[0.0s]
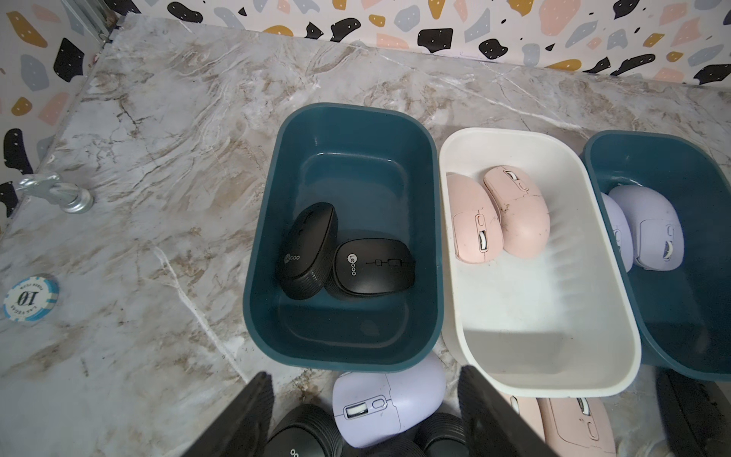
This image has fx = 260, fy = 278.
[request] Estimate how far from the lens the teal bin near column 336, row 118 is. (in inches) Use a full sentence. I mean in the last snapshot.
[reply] The teal bin near column 336, row 118 lies at roughly 11.1 inches from the camera.
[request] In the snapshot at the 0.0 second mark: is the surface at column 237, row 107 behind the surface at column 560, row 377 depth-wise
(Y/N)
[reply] Y
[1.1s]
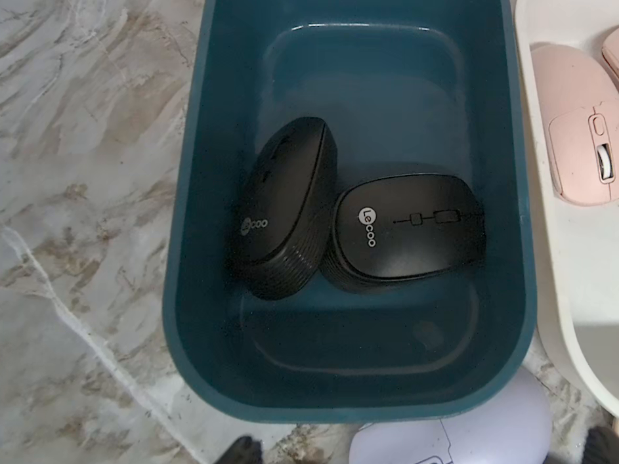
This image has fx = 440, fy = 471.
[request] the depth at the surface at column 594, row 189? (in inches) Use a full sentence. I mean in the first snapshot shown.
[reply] The camera is separated from the surface at column 594, row 189 by 10.4 inches.
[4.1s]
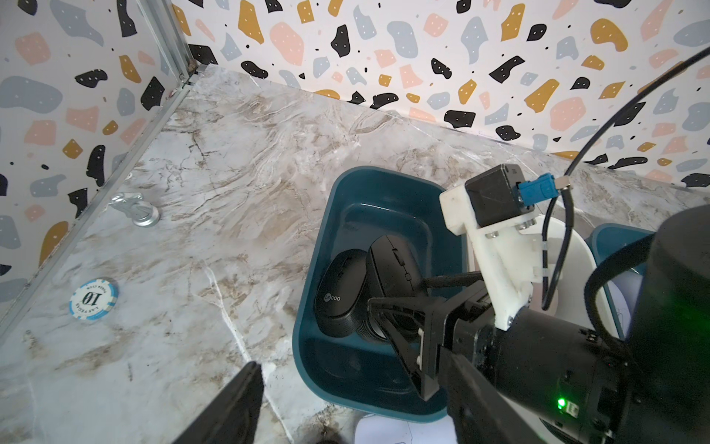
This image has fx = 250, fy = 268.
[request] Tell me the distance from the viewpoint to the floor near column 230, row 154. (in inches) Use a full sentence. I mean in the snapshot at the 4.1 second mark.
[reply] The distance between the lens and the floor near column 230, row 154 is 14.7 inches.
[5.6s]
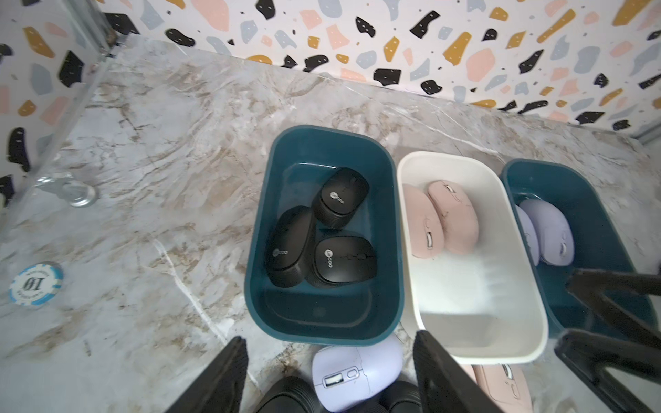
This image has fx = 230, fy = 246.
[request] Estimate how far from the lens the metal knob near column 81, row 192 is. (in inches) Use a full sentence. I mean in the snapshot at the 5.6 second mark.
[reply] The metal knob near column 81, row 192 is at a depth of 10.9 inches.
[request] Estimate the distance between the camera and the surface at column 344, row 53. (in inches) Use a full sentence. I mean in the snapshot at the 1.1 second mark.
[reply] The photo places the surface at column 344, row 53 at a depth of 11.5 inches.
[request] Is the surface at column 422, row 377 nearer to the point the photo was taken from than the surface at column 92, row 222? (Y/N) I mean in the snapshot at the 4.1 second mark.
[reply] Y
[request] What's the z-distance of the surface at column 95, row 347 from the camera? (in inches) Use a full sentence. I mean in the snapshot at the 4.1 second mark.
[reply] The estimated depth of the surface at column 95, row 347 from the camera is 10.0 inches.
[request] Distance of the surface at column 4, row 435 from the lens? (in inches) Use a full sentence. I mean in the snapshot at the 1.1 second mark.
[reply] By my estimate, the surface at column 4, row 435 is 10.9 inches from the camera.
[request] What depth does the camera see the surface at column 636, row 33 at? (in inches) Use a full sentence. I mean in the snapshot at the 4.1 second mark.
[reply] The distance from the camera to the surface at column 636, row 33 is 13.3 inches.
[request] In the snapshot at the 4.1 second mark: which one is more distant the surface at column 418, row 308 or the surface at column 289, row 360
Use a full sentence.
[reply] Between the surface at column 418, row 308 and the surface at column 289, row 360, the one lying at greater depth is the surface at column 289, row 360.
